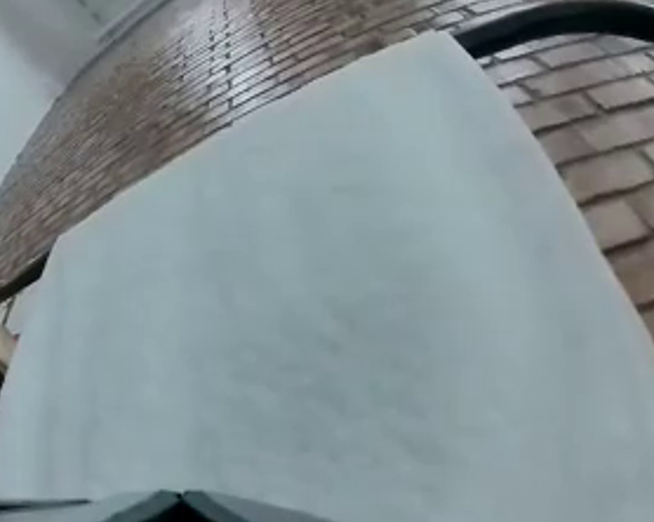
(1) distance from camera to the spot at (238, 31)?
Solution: around 115 cm
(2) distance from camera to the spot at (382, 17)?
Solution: around 80 cm
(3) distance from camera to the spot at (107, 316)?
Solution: around 20 cm
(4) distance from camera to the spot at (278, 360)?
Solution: around 15 cm
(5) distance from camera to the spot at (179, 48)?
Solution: around 137 cm
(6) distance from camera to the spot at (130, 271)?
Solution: around 22 cm
